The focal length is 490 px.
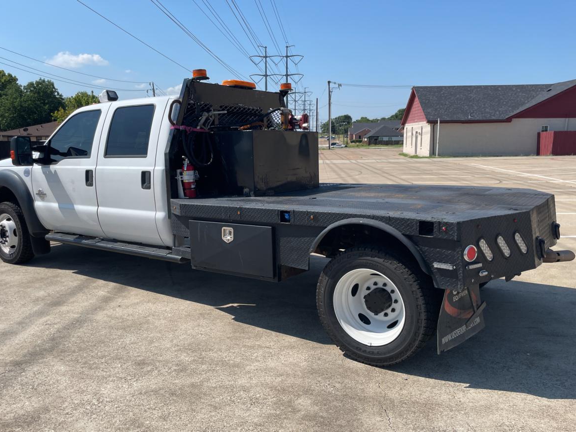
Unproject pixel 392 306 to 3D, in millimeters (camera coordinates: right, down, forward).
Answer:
(799, 695, 3801)

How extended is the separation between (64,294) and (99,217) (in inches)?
39.0

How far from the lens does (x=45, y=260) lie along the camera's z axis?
7.35 meters

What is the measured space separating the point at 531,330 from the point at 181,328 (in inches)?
127

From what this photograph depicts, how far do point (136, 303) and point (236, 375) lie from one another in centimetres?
214

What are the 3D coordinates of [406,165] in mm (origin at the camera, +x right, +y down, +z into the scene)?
(7745, -3309, 32232)

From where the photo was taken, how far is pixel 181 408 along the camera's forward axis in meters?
3.24

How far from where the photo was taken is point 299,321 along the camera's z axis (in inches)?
190

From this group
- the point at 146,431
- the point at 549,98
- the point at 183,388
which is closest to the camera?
the point at 146,431

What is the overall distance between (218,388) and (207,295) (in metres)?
2.23

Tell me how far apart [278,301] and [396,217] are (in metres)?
2.31

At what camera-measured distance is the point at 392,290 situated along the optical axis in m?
3.76

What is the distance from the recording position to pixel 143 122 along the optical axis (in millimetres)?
5309

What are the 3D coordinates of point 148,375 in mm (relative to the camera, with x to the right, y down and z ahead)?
(-1053, 1200, 3707)

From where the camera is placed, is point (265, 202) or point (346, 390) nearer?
point (346, 390)

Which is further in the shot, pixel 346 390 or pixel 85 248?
pixel 85 248

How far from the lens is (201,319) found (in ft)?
16.1

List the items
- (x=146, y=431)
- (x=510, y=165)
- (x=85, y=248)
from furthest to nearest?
1. (x=510, y=165)
2. (x=85, y=248)
3. (x=146, y=431)

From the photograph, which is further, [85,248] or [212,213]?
[85,248]

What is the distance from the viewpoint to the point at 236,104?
5.90 metres

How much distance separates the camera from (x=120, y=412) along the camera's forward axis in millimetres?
3191

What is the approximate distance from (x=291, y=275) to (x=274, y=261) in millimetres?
307

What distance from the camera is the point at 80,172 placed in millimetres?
5809
